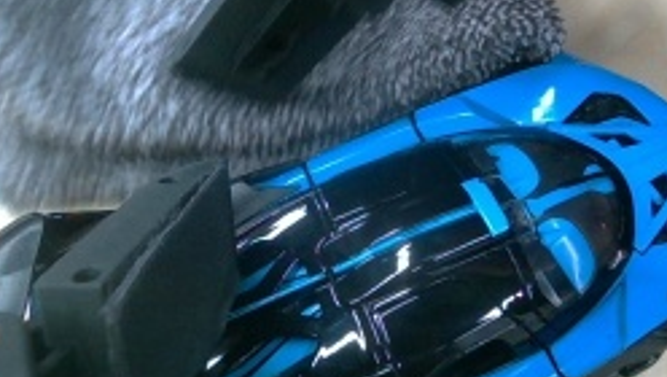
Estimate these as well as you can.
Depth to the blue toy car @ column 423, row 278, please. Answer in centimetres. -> 8.9
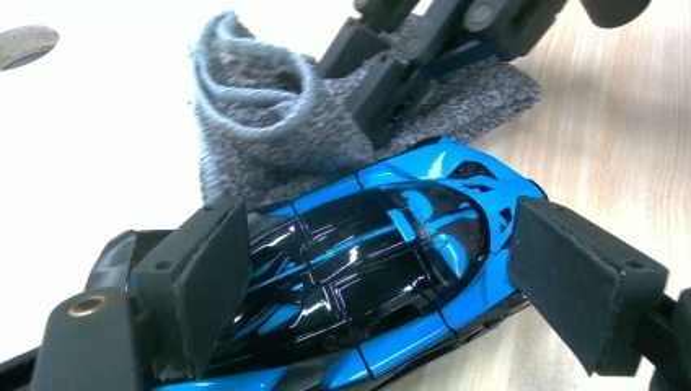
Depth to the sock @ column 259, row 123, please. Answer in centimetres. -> 11.1
